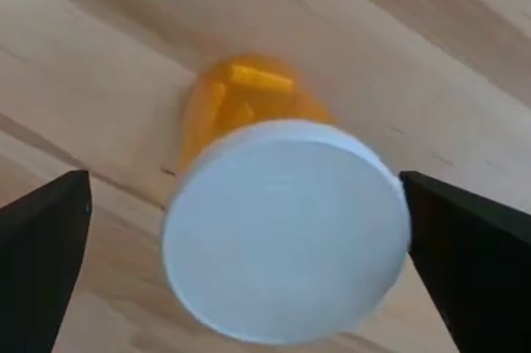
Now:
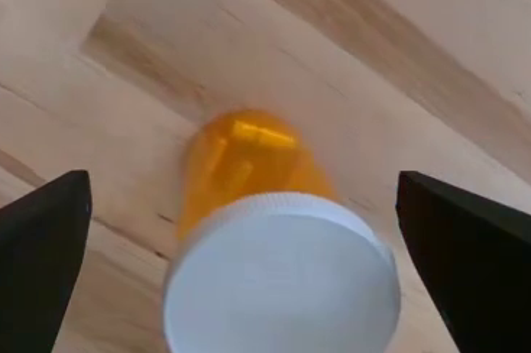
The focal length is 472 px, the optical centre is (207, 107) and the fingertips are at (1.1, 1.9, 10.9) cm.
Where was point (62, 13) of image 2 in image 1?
out of view
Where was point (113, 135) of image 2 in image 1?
[109, 88]
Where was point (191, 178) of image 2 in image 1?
[190, 128]
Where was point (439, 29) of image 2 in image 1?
out of view
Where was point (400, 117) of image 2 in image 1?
[403, 51]
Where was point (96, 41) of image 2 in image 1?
out of view
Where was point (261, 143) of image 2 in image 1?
[260, 88]
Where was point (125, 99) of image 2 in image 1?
[118, 50]
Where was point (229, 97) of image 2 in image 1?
[226, 41]
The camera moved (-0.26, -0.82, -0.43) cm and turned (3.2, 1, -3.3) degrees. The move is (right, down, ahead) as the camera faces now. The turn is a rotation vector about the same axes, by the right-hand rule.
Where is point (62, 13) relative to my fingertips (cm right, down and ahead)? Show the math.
Same point in image 1: out of view, so can't triangulate
Depth ~ 13.5 cm
Right of the camera = (x - centre x) * depth / focal length = (62 - 207) * 13.5 / 472 = -4.1 cm
Down from the camera = (y - centre y) * depth / focal length = (13 - 107) * 13.5 / 472 = -2.7 cm
From the fingertips = (right, down, depth) - fingertips = (-4.1, -2.7, 13.5) - (1.1, 1.9, 10.9) = (-5.2, -4.6, 2.6) cm
Between the fingers? no
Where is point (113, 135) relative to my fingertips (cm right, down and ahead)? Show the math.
Same point in image 1: (109, 88)
Lens distortion: small
With the camera's turn undone = (109, 88) rotated by (-3.2, -1, 3.3) degrees = (101, 108)
Shift in y = 108 - 135 = -27 px
Pixels from centre = 108 - 107 = 1 px
Depth = (focal length * move down - pixels from centre * move ahead) / shift = (472 * (-0.82) - 1 * (-0.43)) / (-27) = (-387.04 - (-0.43)) / (-27) = -386.61 / (-27) = 14.3 cm
Right of the camera = (x - centre x) * depth / focal length = (113 - 207) * 14.3 / 472 = -2.8 cm
Down from the camera = (y - centre y) * depth / focal length = (135 - 107) * 14.3 / 472 = 0.8 cm
From the fingertips = (right, down, depth) - fingertips = (-2.8, 0.8, 14.3) - (1.1, 1.9, 10.9) = (-3.9, -1.1, 3.4) cm
Between the fingers? no
